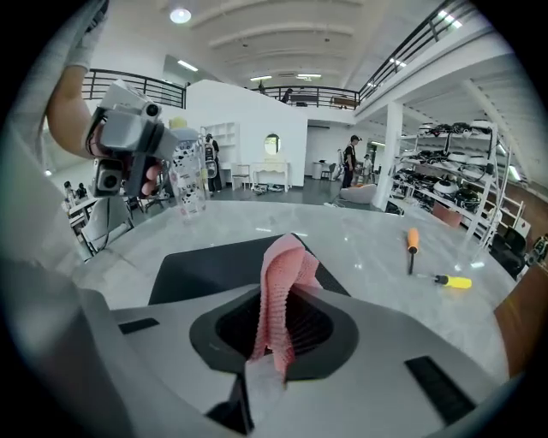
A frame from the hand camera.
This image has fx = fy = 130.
the spot at <294, 223> z-depth: 1 ft
the spot at <182, 227> range from camera: 1 ft
3D dist the spot at <182, 227> to the spot at <358, 151>: 21 ft
depth at the spot at <355, 203>: 9 ft
